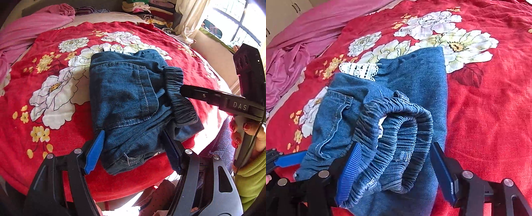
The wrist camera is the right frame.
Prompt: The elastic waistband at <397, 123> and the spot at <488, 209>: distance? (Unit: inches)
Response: 4.4 in

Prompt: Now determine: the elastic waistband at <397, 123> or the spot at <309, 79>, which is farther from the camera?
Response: The spot at <309, 79>

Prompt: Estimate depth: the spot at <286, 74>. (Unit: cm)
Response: 56.6 cm

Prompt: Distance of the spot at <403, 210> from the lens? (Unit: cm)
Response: 10.7 cm

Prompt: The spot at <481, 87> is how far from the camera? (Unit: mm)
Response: 155 mm

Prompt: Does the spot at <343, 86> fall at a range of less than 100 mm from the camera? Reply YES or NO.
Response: NO

